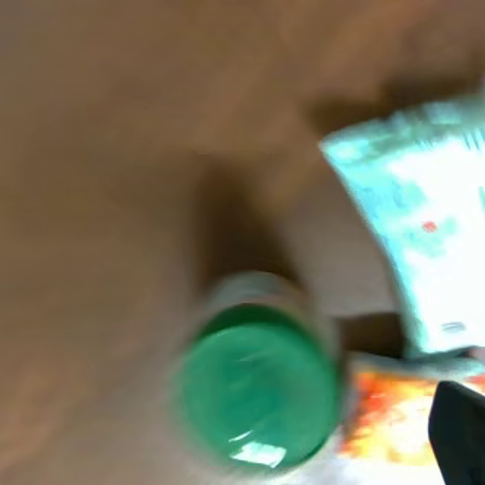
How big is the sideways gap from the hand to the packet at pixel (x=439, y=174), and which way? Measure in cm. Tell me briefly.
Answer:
From here, 11.1 centimetres right.
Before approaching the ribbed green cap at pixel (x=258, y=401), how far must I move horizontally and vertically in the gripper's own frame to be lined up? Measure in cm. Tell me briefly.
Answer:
Go 3.2 centimetres right and 5.9 centimetres down.
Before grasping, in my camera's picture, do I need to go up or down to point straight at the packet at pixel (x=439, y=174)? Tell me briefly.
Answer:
Up.
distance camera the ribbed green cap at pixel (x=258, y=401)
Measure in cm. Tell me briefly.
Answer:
18.9 centimetres or so.
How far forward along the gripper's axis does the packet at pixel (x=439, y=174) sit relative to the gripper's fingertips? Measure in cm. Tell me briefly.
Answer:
Estimated 12.7 centimetres.
